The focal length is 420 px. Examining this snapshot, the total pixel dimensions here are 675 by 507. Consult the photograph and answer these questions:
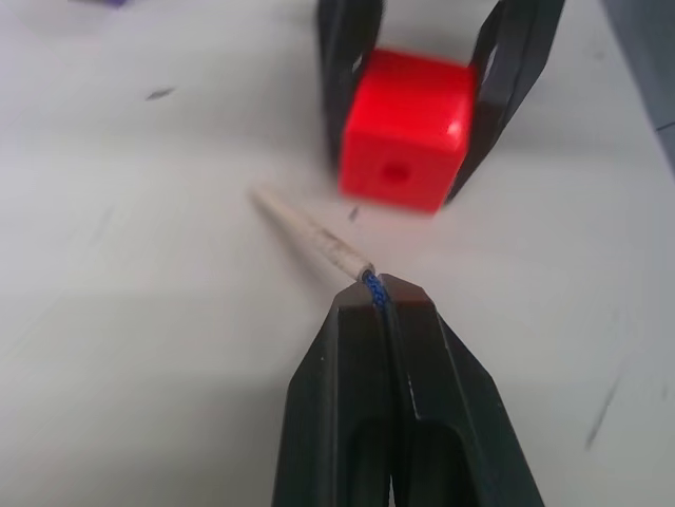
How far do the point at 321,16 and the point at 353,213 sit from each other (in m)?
0.053

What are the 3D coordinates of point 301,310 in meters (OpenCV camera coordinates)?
(-0.009, 0.015, 0.105)

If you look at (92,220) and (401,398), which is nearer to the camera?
(401,398)

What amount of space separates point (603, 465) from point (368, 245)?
0.076m

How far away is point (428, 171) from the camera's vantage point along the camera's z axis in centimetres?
10.6

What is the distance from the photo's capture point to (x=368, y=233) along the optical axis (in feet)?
0.388

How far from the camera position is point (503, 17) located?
101 millimetres

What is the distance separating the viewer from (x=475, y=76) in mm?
109

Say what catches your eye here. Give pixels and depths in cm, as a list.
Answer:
- red block (406, 128): 9.9 cm

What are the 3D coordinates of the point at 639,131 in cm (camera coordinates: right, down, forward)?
(10.4, -4.1, 14.1)

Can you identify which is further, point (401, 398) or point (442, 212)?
point (442, 212)

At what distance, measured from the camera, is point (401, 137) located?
0.100 meters

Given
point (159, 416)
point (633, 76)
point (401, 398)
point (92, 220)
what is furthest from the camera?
point (633, 76)

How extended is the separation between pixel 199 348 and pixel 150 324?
15 mm

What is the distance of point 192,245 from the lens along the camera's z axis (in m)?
0.113

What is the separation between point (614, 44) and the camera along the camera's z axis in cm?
16.2

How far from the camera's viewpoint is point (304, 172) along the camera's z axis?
0.411 feet

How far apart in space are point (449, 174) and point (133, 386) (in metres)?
0.092
